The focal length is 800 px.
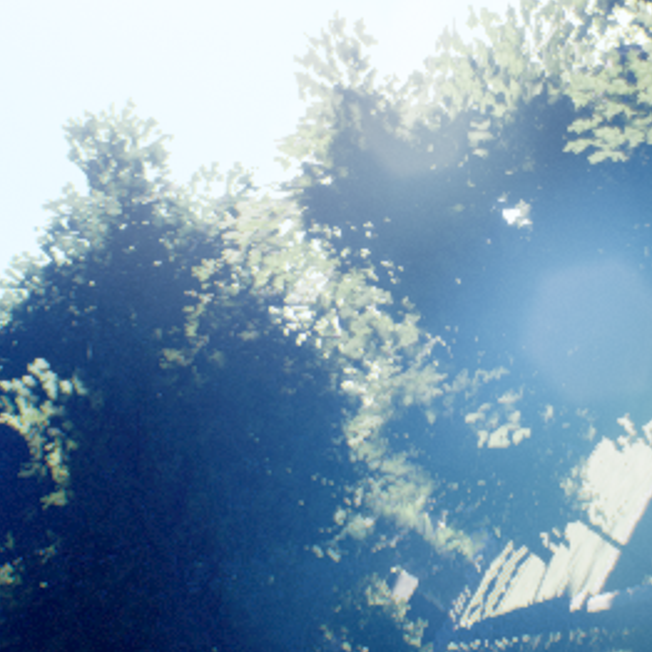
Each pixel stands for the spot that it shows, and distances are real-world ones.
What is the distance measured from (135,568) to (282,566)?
50960mm

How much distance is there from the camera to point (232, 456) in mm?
37403

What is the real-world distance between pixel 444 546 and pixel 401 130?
7002cm

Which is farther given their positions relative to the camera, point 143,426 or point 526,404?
point 143,426

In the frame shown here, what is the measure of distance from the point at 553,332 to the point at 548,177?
7.21ft

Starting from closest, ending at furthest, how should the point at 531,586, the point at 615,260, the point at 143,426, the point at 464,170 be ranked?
the point at 615,260
the point at 464,170
the point at 143,426
the point at 531,586

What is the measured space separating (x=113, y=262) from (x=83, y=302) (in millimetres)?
7364

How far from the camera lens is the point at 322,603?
3201 inches

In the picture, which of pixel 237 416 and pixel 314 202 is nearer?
pixel 314 202

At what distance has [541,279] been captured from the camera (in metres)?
8.55

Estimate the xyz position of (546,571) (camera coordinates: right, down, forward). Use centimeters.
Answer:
(993, 1059, 3563)

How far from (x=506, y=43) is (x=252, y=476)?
1292 inches

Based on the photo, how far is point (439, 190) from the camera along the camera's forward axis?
9922 millimetres

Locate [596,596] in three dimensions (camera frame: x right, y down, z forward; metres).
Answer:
(6.24, 6.04, 18.23)

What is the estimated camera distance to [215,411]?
125 feet

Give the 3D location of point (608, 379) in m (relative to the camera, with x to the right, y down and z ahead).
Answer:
(3.28, 0.61, 8.90)

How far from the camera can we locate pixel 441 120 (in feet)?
33.8

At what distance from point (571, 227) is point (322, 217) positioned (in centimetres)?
322

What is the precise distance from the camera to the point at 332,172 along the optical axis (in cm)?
1009

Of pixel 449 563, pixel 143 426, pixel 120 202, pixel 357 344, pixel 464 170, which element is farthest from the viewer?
pixel 449 563

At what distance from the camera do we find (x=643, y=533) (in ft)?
61.6

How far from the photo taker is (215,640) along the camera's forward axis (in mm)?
32434

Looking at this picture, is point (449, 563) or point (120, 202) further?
point (449, 563)
